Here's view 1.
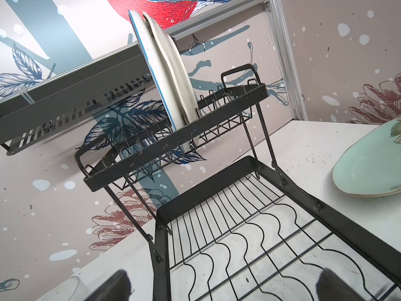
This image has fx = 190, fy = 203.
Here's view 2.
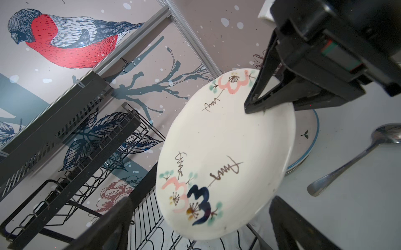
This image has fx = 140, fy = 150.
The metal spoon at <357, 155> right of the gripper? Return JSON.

{"value": true}

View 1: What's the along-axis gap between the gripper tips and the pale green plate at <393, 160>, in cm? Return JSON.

{"value_cm": 23.5}

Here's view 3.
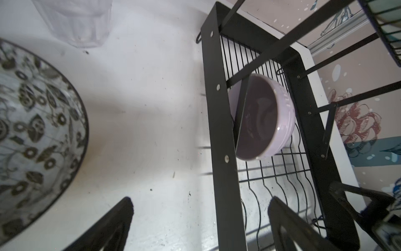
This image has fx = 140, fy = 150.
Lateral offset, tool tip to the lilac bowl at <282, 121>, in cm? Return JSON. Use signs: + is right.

{"right_cm": 9.1}

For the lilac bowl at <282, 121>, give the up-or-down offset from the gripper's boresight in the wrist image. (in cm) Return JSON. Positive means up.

{"up_cm": 2.0}

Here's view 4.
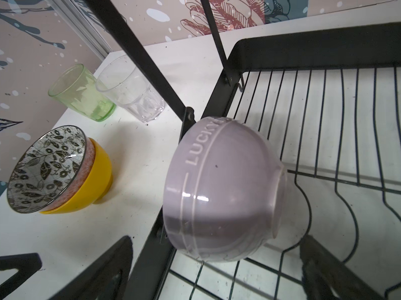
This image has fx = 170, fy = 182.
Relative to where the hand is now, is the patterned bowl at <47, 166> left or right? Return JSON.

{"value": "left"}

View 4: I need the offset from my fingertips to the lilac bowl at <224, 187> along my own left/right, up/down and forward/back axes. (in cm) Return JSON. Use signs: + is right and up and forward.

{"right_cm": 0.6, "up_cm": 2.2, "forward_cm": 1.9}

